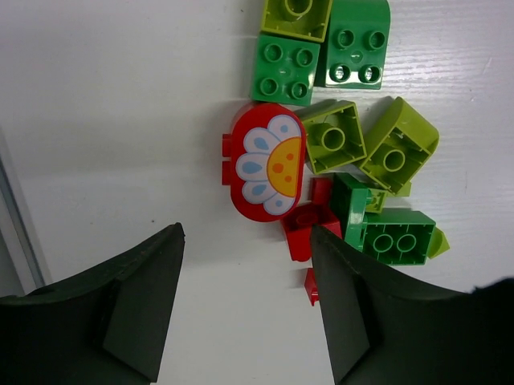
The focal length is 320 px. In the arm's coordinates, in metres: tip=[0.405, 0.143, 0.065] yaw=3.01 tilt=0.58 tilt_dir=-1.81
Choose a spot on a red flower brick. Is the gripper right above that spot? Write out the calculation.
Red flower brick: pixel (269, 172)
Spot straight below the gripper: (244, 213)
Gap right in the image: about 0.014 m
Gap up in the image: about 0.022 m
Image right, in the arm's axes = (cos(yaw), sin(yaw)) = (cos(3.01), sin(3.01)) = (-0.991, 0.131)
Image up, in the arm's axes = (-sin(yaw), cos(yaw)) = (-0.131, -0.991)
Move = gap right * image right + gap up * image up = 0.014 * (-0.991, 0.131) + 0.022 * (-0.131, -0.991) = (-0.017, -0.020) m
Target = tip + move = (0.405, 0.143) + (-0.017, -0.020) = (0.388, 0.123) m
Length of the move = sqrt((-0.017)^2 + (-0.020)^2) = 0.026 m
Lined up (within 0.02 m)? 0.026 >= 0.02, so no
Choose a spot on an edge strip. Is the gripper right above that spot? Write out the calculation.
Edge strip: pixel (12, 224)
Spot straight below the gripper: (244, 213)
Gap right in the image: about -0.143 m
Gap up in the image: about -0.014 m
Image right, in the arm's axes = (cos(yaw), sin(yaw)) = (cos(3.01), sin(3.01)) = (-0.991, 0.131)
Image up, in the arm's axes = (-sin(yaw), cos(yaw)) = (-0.131, -0.991)
Move = gap right * image right + gap up * image up = -0.143 * (-0.991, 0.131) + (-0.014) * (-0.131, -0.991) = (0.144, -0.005) m
Target = tip + move = (0.405, 0.143) + (0.144, -0.005) = (0.549, 0.138) m
Length of the move = sqrt(0.144^2 + (-0.005)^2) = 0.144 m
Lined up (within 0.02 m)? 0.144 >= 0.02, so no
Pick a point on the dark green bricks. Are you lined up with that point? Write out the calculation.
Dark green bricks: pixel (283, 68)
Spot straight below the gripper: (244, 213)
Gap right in the image: about 0.022 m
Gap up in the image: about 0.075 m
Image right, in the arm's axes = (cos(yaw), sin(yaw)) = (cos(3.01), sin(3.01)) = (-0.991, 0.131)
Image up, in the arm's axes = (-sin(yaw), cos(yaw)) = (-0.131, -0.991)
Move = gap right * image right + gap up * image up = 0.022 * (-0.991, 0.131) + 0.075 * (-0.131, -0.991) = (-0.032, -0.071) m
Target = tip + move = (0.405, 0.143) + (-0.032, -0.071) = (0.373, 0.072) m
Length of the move = sqrt((-0.032)^2 + (-0.071)^2) = 0.078 m
Lined up (within 0.02 m)? 0.078 >= 0.02, so no
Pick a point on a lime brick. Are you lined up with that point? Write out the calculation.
Lime brick: pixel (333, 136)
Spot straight below the gripper: (244, 213)
Gap right in the image: about 0.051 m
Gap up in the image: about 0.039 m
Image right, in the arm's axes = (cos(yaw), sin(yaw)) = (cos(3.01), sin(3.01)) = (-0.991, 0.131)
Image up, in the arm's axes = (-sin(yaw), cos(yaw)) = (-0.131, -0.991)
Move = gap right * image right + gap up * image up = 0.051 * (-0.991, 0.131) + 0.039 * (-0.131, -0.991) = (-0.056, -0.032) m
Target = tip + move = (0.405, 0.143) + (-0.056, -0.032) = (0.349, 0.111) m
Length of the move = sqrt((-0.056)^2 + (-0.032)^2) = 0.064 m
Lined up (within 0.02 m)? 0.064 >= 0.02, so no
